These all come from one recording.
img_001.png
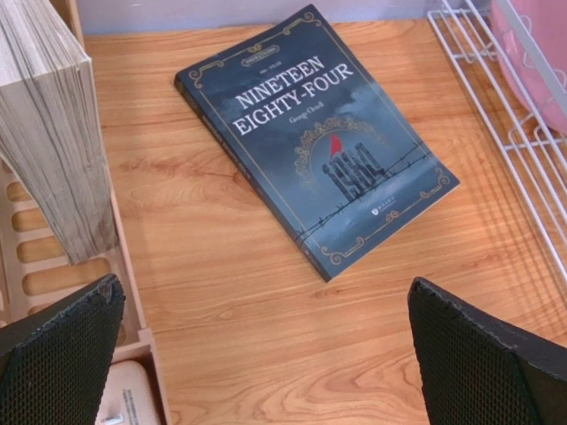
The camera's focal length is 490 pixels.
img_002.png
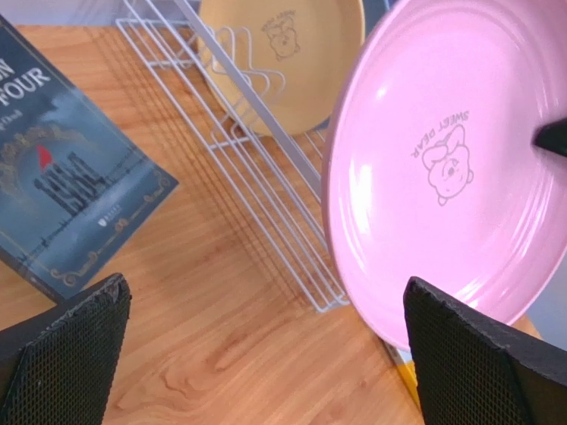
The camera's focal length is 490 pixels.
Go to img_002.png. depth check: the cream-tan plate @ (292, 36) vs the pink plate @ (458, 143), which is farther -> cream-tan plate
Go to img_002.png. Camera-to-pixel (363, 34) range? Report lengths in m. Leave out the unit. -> 0.452
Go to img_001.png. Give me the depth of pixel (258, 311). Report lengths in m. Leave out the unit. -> 0.360
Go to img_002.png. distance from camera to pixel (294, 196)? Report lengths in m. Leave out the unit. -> 0.544
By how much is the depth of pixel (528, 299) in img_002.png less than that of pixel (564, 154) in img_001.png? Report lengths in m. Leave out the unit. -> 0.197
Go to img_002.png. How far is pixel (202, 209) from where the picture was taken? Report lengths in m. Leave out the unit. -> 0.460
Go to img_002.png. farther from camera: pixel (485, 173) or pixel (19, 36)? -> pixel (19, 36)
